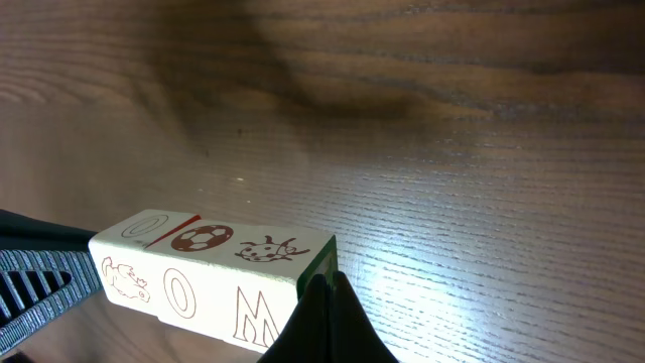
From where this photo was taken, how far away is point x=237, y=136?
That's 9.4 inches.
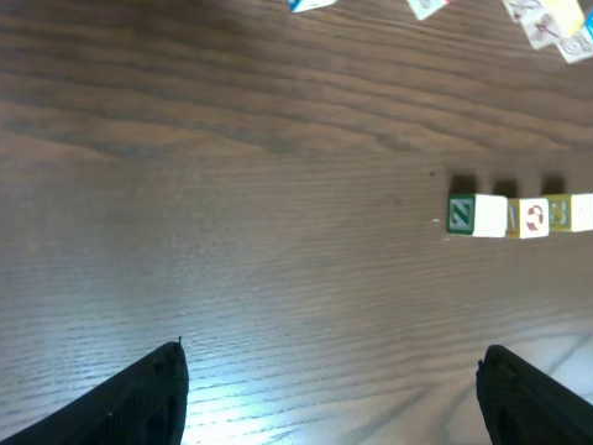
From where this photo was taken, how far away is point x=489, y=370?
That's 3.4 inches.
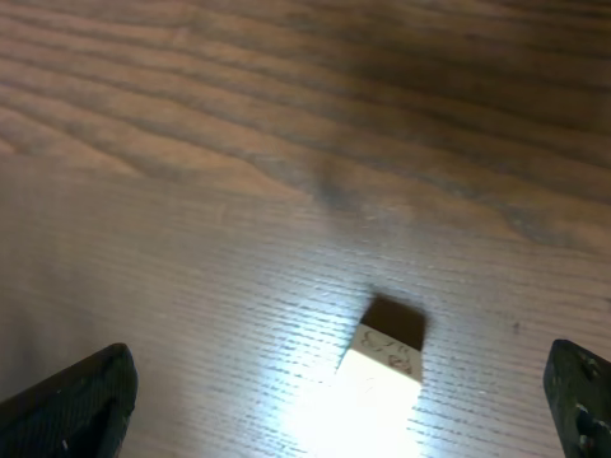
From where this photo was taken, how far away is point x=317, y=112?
That's 7.1 inches.
